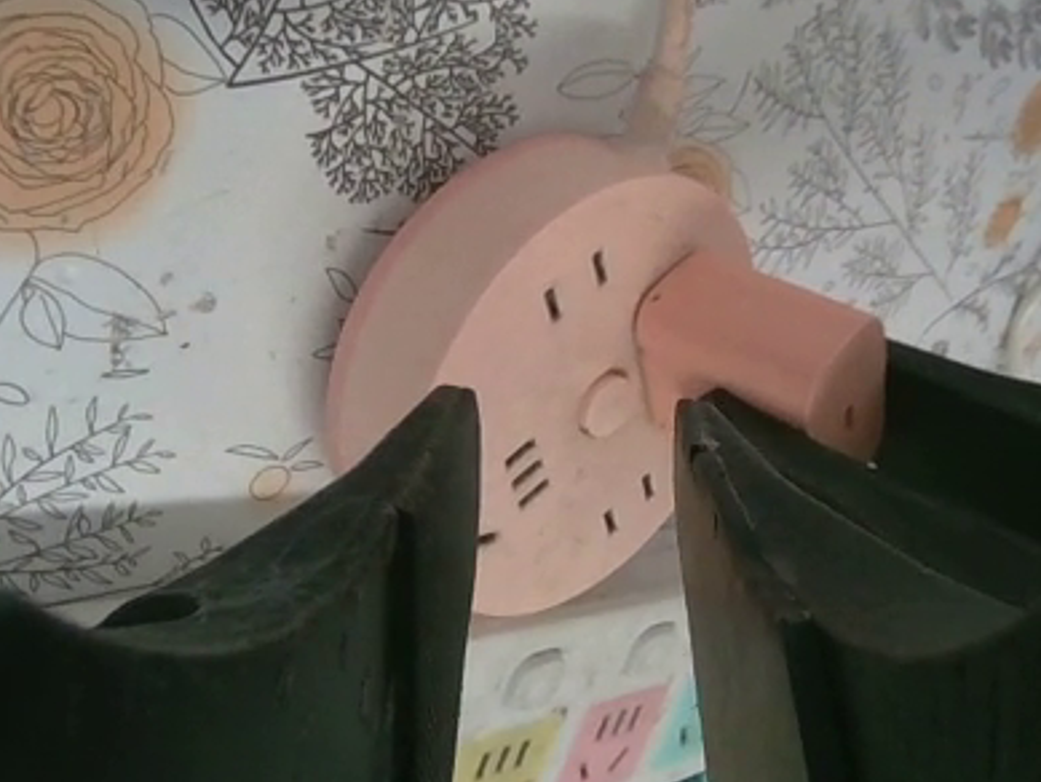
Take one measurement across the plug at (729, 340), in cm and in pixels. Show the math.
True size: about 5.0 cm
Edge pixels: (635, 318), (883, 376)
Apparent size = sqrt((883 - 635)^2 + (376 - 318)^2) = 255 px
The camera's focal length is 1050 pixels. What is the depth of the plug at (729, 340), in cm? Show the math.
Distance from the camera = focal length * true size / apparent size = 1050 * 5.0 / 255 = 20.6 cm
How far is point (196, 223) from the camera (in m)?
0.181
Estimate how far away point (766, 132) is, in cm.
27.0
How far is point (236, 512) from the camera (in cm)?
21.1
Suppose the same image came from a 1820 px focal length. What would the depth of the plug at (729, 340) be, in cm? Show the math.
Distance from the camera = focal length * true size / apparent size = 1820 * 5.0 / 255 = 35.7 cm
